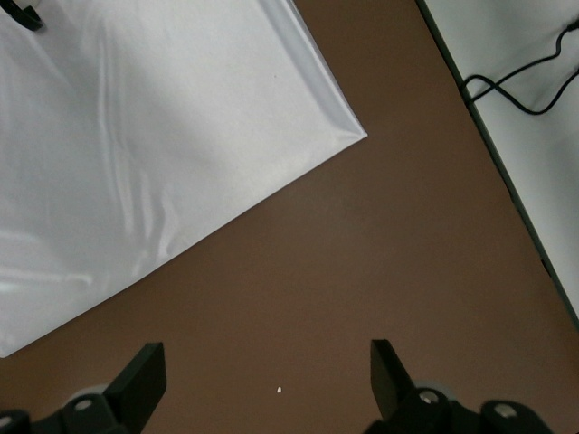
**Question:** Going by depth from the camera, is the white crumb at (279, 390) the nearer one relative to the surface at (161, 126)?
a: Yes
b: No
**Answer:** b: No

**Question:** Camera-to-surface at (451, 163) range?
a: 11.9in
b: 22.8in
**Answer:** b: 22.8in

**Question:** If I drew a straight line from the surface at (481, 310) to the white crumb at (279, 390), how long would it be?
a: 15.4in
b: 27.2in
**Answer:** a: 15.4in

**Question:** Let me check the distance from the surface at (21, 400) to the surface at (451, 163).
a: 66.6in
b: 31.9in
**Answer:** b: 31.9in

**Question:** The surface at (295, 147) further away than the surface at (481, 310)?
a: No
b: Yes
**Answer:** a: No

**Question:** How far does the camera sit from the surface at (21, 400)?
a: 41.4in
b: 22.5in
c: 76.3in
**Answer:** b: 22.5in

